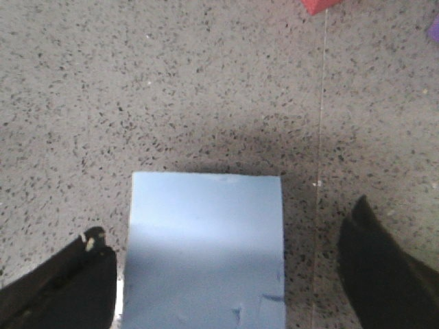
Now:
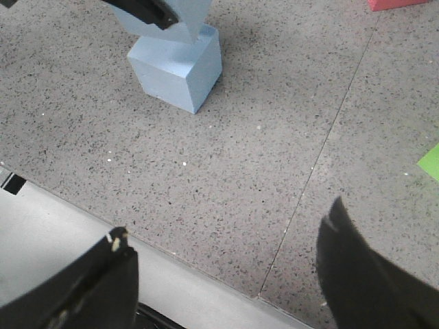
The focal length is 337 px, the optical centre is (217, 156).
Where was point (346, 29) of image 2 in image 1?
[280, 60]
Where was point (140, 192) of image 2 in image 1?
out of view
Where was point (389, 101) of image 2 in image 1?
[385, 187]
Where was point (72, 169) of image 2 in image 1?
out of view
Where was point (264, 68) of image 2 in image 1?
hidden
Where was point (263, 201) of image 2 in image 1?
out of view
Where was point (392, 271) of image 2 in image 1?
on the gripper
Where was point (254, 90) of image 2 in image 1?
hidden
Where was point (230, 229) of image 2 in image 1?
out of view
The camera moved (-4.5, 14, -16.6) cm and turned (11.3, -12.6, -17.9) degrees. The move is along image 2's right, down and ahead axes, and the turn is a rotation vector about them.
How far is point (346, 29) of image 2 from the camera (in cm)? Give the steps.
In image 1: (280, 60)
Lens distortion: small
With the camera's turn undone = (280, 60) rotated by (-11.3, 12.6, 17.9) degrees = (375, 160)
Shift in y = 160 - 29 = 131 px
Pixels from centre = 160 - 156 = 4 px
Depth = (focal length * move down - pixels from centre * move ahead) / shift = (337 * 14 - 4 * (-16.6)) / 131 = (4718 - (-66.4)) / 131 = 4784.4 / 131 = 36.5 cm
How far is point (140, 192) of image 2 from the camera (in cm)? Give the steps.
In image 1: out of view, so can't triangulate
Estimated depth: about 31.1 cm
